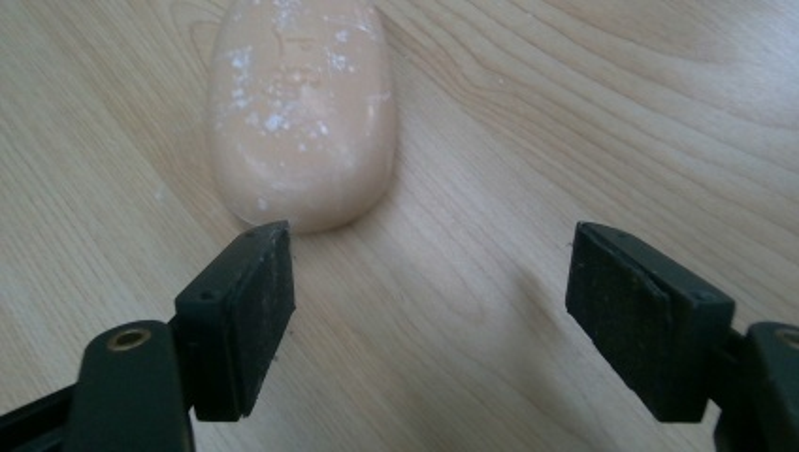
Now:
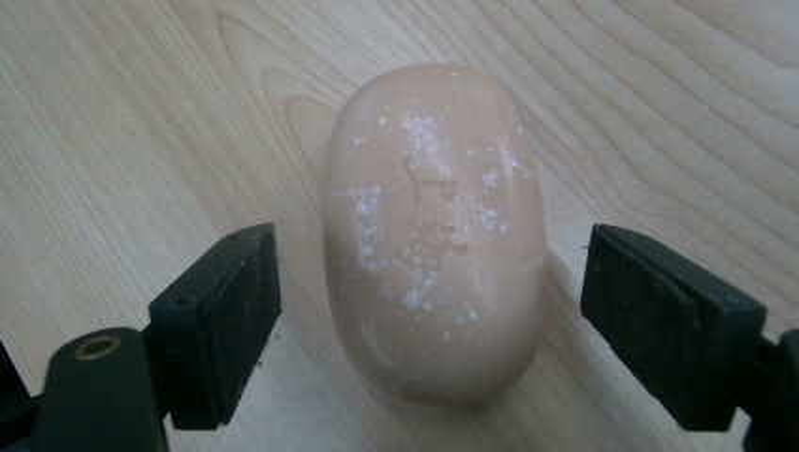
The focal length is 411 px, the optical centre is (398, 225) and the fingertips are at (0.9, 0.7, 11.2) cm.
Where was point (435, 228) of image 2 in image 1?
[294, 70]
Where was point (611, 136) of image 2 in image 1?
[458, 38]
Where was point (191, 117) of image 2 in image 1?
[102, 40]
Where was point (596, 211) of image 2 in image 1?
[448, 92]
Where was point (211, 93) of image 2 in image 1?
[124, 20]
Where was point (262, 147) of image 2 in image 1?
[167, 60]
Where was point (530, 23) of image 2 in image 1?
out of view
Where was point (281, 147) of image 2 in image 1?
[184, 59]
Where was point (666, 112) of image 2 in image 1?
[500, 19]
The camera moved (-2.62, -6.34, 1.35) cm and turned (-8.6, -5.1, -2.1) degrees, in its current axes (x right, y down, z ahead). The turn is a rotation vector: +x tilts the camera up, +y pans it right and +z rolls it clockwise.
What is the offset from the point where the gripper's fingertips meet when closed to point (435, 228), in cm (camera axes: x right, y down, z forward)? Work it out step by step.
Match in image 1: (294, 70)
Lens distortion: small
Without the rotation = (294, 70) rotated by (8.6, 5.1, 2.1) degrees = (333, -5)
Parallax in y = -5 - 228 = -233 px
Pixels from centre = -5 - 225 = -230 px
Depth = (focal length · move down - pixels from centre · move ahead) / parallax = (411 · (-6.34) - (-230) · 1.35) / (-233) = (-2605.74 - (-310.5)) / (-233) = -2295.24 / (-233) = 9.9 cm
Right of the camera = (x - centre x) · depth / focal length = (435 - 398) · 9.9 / 411 = 0.9 cm
Down from the camera = (y - centre y) · depth / focal length = (228 - 225) · 9.9 / 411 = 0.1 cm
From the fingertips = (right, down, depth) - fingertips = (0.9, 0.1, 9.9) - (0.9, 0.7, 11.2) = (0.0, -0.6, -1.3) cm
Between the fingers? yes
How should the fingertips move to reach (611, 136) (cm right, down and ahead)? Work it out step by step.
Match in image 1: (458, 38)
Lens distortion: small
Without the rotation = (458, 38) rotated by (8.6, 5.1, 2.1) degrees = (512, -44)
Parallax in y = -44 - 136 = -180 px
Pixels from centre = -44 - 225 = -269 px
Depth = (focal length · move down - pixels from centre · move ahead) / parallax = (411 · (-6.34) - (-269) · 1.35) / (-180) = (-2605.74 - (-363.15)) / (-180) = -2242.59 / (-180) = 12.5 cm
Right of the camera = (x - centre x) · depth / focal length = (611 - 398) · 12.5 / 411 = 6.5 cm
Down from the camera = (y - centre y) · depth / focal length = (136 - 225) · 12.5 / 411 = -2.7 cm
From the fingertips = (right, down, depth) - fingertips = (6.5, -2.7, 12.5) - (0.9, 0.7, 11.2) = (5.6, -3.4, 1.3) cm
Between the fingers? no
